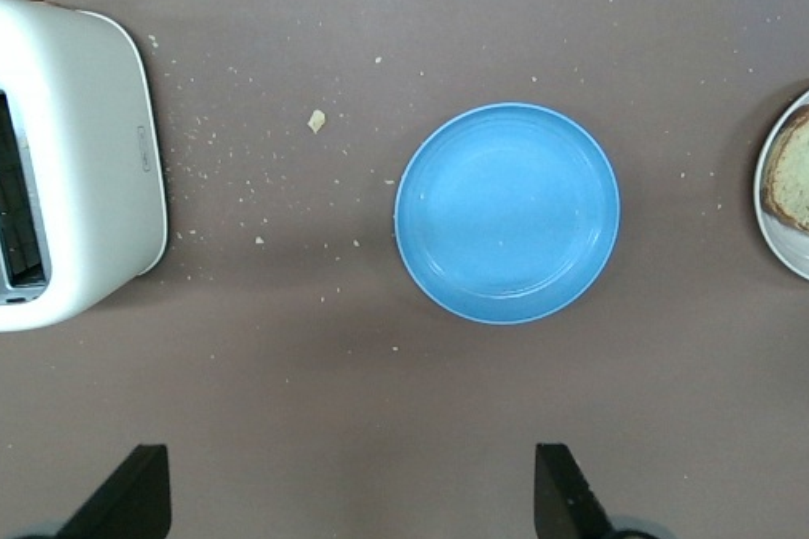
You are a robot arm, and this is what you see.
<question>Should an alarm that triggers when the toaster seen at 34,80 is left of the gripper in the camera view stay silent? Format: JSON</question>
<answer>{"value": "no"}</answer>
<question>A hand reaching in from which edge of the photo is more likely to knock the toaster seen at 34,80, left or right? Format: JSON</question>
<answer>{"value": "left"}</answer>
